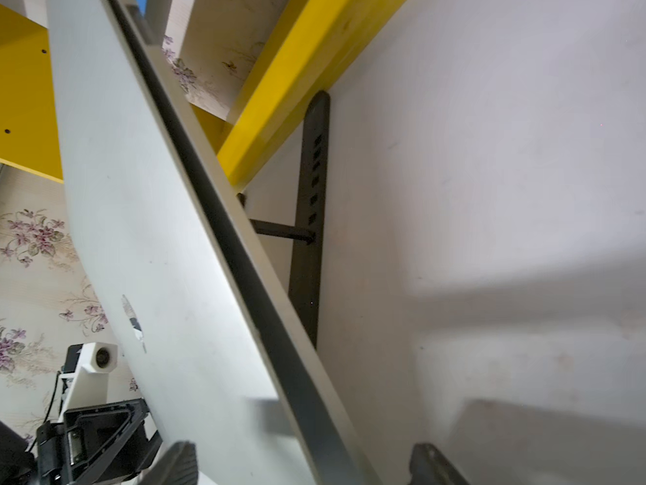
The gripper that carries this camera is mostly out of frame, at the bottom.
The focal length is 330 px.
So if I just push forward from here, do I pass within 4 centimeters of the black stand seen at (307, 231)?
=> Yes.
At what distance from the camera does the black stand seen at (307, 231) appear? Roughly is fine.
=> ~21 centimeters.
